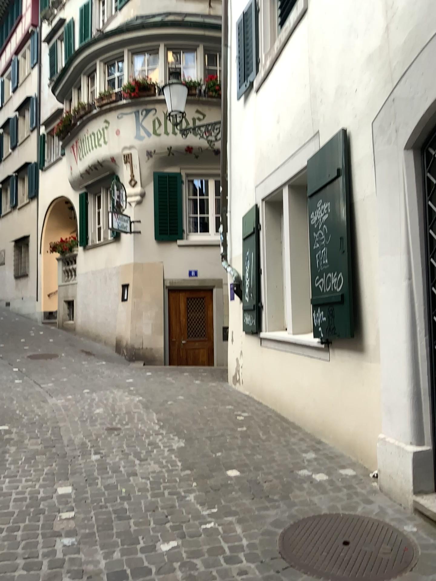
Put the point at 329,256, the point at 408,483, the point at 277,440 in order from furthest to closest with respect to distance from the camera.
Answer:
1. the point at 277,440
2. the point at 329,256
3. the point at 408,483

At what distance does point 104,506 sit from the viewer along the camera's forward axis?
3.12 m

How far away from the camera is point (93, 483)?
3.48 metres

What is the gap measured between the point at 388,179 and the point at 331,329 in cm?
140

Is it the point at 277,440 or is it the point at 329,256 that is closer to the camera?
the point at 329,256

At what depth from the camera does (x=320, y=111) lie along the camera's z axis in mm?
4316

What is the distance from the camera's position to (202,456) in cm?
402

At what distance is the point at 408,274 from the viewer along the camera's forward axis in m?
3.01

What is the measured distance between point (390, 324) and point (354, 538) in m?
1.30

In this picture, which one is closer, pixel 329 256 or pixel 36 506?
pixel 36 506

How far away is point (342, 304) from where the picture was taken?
3908 mm

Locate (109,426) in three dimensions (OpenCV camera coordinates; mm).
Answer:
(-1084, 1430, 4863)

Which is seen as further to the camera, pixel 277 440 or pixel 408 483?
pixel 277 440

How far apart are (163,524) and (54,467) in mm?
1313

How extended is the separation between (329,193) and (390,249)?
108 cm

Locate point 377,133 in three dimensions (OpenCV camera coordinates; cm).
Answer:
(111, -105, 337)

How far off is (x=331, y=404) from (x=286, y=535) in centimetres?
168

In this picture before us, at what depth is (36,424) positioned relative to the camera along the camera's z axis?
4867mm

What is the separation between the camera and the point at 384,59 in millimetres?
3256

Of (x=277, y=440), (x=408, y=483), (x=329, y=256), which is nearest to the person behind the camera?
(x=408, y=483)

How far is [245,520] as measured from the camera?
293cm

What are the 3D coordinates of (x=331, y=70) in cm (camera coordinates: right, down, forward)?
(96, -180, 407)

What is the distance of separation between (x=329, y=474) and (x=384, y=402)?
0.77 m
